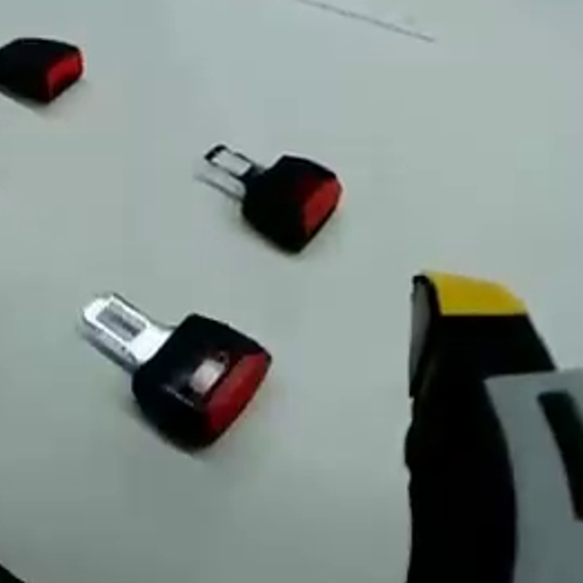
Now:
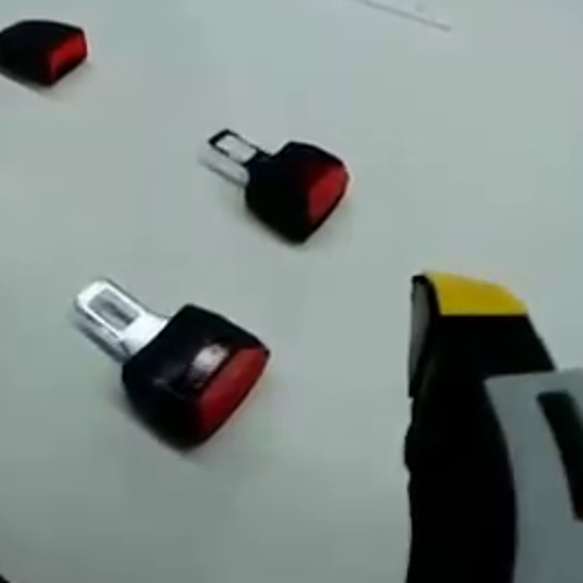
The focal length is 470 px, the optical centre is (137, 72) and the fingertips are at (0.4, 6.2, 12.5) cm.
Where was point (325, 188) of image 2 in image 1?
[320, 199]
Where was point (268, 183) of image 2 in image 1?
[263, 196]
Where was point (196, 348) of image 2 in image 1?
[202, 355]
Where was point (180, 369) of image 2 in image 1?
[187, 377]
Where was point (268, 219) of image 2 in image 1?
[263, 229]
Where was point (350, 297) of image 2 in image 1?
[346, 303]
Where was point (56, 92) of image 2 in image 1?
[53, 109]
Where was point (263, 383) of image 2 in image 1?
[266, 388]
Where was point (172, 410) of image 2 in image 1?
[180, 415]
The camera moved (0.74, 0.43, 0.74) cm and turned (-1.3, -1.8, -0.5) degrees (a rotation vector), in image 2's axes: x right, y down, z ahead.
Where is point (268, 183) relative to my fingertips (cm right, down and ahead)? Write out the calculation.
Match in image 1: (263, 196)
Lens distortion: small
Corrected for the turn = (263, 196) rotated by (1.3, 1.8, 0.5) degrees = (277, 187)
Parallax in x = 277 - 268 = 9 px, too small to triangulate
Estimated depth ≈ 24.3 cm
Right of the camera ≈ 7.1 cm
Down from the camera ≈ 6.0 cm
Offset = (right, down, depth) - fingertips = (7.1, 6.0, 24.3) - (0.4, 6.2, 12.5) = (6.7, -0.2, 11.8) cm
Between the fingers? no
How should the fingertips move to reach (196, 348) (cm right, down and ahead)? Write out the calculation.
Match in image 1: (202, 355)
Lens distortion: large, but it mostly cancels out here
Corrected for the turn = (202, 355) rotated by (1.3, 1.8, 0.5) degrees = (214, 343)
Parallax in x = 214 - 196 = 18 px
Pixels from centre = 214 - 137 = 77 px
Depth = (focal length × move right - pixels from centre × move ahead) / parallax = (470 × 0.74 - 77 × 0.74) / 18 = (347.8 - 56.98) / 18 = 290.82 / 18 = 16.2 cm
Right of the camera ≈ 2.4 cm
Down from the camera ≈ 10.9 cm
Offset = (right, down, depth) - fingertips = (2.4, 10.9, 16.2) - (0.4, 6.2, 12.5) = (2.0, 4.7, 3.7) cm
Between the fingers? no
